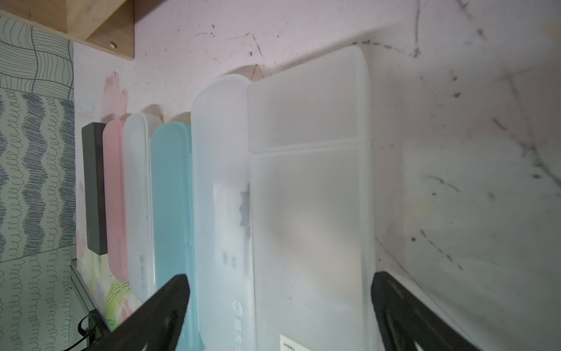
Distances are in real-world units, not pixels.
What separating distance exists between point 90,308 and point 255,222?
542mm

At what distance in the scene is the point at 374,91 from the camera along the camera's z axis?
109 millimetres

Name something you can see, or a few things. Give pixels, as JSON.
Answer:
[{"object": "labelled clear case", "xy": [309, 227]}]

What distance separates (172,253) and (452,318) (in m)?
0.215

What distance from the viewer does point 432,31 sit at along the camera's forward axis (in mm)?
94

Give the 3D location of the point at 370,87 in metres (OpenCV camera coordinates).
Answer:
(0.052, -0.044, 0.110)

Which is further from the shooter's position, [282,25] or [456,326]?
[282,25]

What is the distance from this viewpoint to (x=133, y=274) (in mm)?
251

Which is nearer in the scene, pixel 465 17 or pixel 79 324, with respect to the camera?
pixel 465 17

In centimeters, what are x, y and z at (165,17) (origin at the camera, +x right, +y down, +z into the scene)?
(-13.0, -16.7, 22.8)

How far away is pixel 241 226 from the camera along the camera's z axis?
0.531 ft

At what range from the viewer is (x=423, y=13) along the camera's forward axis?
0.315 feet

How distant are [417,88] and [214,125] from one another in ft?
0.490

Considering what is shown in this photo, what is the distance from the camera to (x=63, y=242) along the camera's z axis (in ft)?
1.698

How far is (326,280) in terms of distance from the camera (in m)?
0.124

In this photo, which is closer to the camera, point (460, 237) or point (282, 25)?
point (460, 237)

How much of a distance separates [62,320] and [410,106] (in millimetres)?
886

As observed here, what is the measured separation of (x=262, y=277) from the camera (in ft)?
0.494
